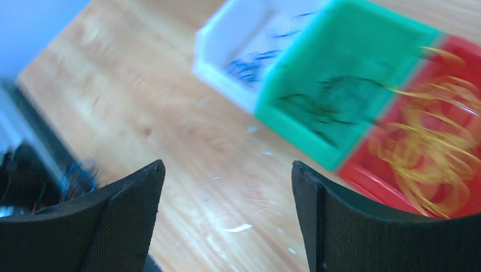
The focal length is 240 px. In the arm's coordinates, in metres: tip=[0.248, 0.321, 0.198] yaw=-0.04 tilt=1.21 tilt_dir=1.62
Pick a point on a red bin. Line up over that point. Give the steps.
Red bin: at (369, 178)
Spot straight below the gripper: (265, 195)
Error right in the image: about 0.117 m
Error up in the image: about 0.010 m
Image right, in the arm's axes = (cos(yaw), sin(yaw)) = (cos(-0.04), sin(-0.04)) = (0.999, -0.040)
Image up, in the arm's axes = (-sin(yaw), cos(yaw)) = (0.040, 0.999)
Move = error right * image right + error up * image up = 0.117 * (0.999, -0.040) + 0.010 * (0.040, 0.999) = (0.117, 0.005) m
New position = tip + move = (0.248, 0.321) + (0.117, 0.005) = (0.365, 0.326) m
Length of the move = sqrt(0.117^2 + 0.005^2) = 0.117 m
Lined up before the move (within 0.02 m)? 0.117 >= 0.02, so no
